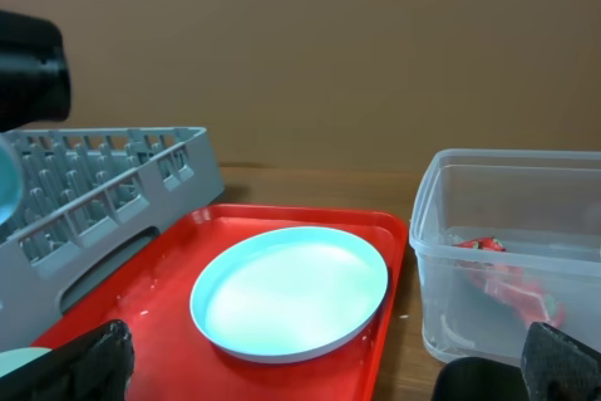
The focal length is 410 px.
The distance from the fingertips to the plate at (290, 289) is 12.3 in.
In this image, the rack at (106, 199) sits on the gripper's left.
In the gripper's forward direction, the gap from the tips to the rack measures 12.8 in.
